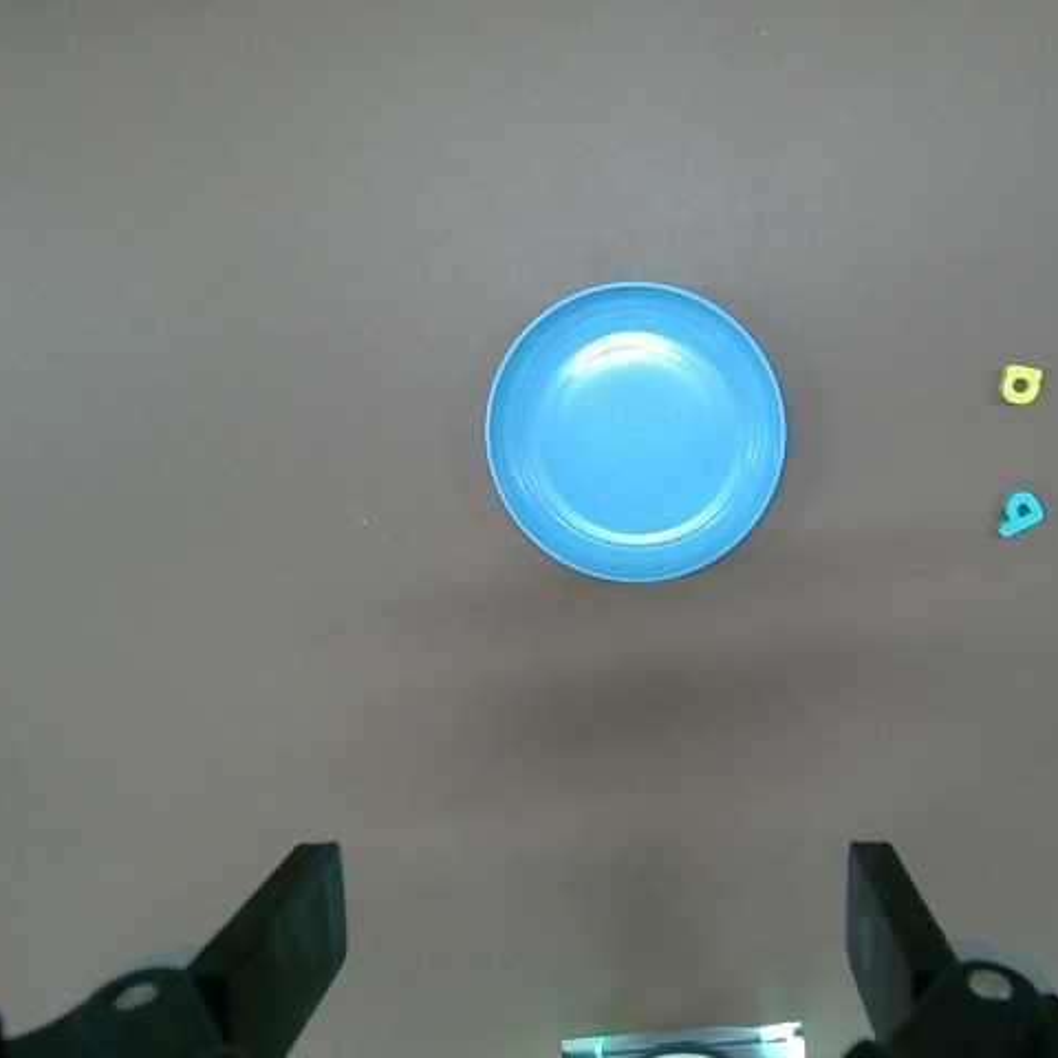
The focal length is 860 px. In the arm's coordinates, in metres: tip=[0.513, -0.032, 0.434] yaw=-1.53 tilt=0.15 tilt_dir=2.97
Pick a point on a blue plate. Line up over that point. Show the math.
Blue plate: at (633, 428)
Spot straight below the gripper: (656, 485)
Error right in the picture ≈ -0.015 m
Error up in the picture ≈ 0.039 m
Picture right, in the arm's axes = (cos(yaw), sin(yaw)) = (cos(-1.53), sin(-1.53)) = (0.041, -0.999)
Picture up, in the arm's axes = (-sin(yaw), cos(yaw)) = (0.999, 0.041)
Move = error right × picture right + error up × picture up = -0.015 × (0.041, -0.999) + 0.039 × (0.999, 0.041) = (0.038, 0.017) m
Target = tip + move = (0.513, -0.032) + (0.038, 0.017) = (0.551, -0.015) m
Distance to move = √(0.038² + 0.017²) = 0.042 m
Lined up already (within 0.02 m)? 0.042 ≥ 0.02, so no
